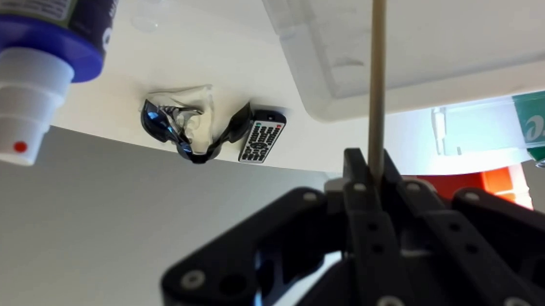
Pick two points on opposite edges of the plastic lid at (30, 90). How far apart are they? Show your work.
Physical size ≈ 5.0 cm
Edges: (12, 163), (40, 51)
Apparent size = √((40 - 12)² + (163 - 51)²) = 115 px
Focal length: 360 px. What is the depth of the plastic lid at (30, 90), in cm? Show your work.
Depth = focal length × physical size / apparent size = 360 × 5.0 / 115 = 15.7 cm
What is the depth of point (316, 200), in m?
0.119
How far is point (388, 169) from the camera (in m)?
0.146
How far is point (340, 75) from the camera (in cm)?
23.9
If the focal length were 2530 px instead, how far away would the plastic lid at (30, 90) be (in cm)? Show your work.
Depth = focal length × physical size / apparent size = 2530 × 5.0 / 115 = 110.0 cm
